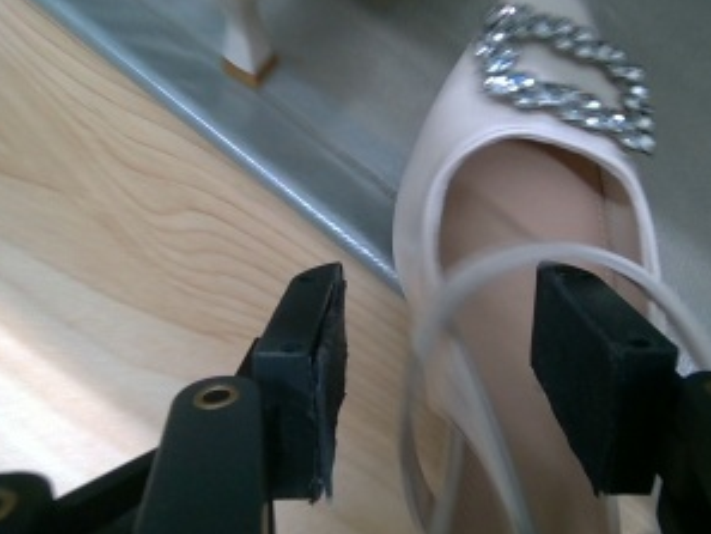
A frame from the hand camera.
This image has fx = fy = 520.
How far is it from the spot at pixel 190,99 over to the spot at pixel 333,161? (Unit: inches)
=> The distance separating the spot at pixel 190,99 and the spot at pixel 333,161 is roughly 2.3 inches.
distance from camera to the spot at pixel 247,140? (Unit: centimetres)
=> The spot at pixel 247,140 sits 19.3 centimetres from the camera.
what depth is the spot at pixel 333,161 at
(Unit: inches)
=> Measured from the camera, the spot at pixel 333,161 is 7.6 inches away.
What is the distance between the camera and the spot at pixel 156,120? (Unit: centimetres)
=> From the lens, the spot at pixel 156,120 is about 19.7 centimetres away.
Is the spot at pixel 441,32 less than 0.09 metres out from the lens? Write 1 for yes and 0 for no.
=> 0
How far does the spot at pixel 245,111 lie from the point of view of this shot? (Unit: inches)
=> The distance between the lens and the spot at pixel 245,111 is 7.7 inches.
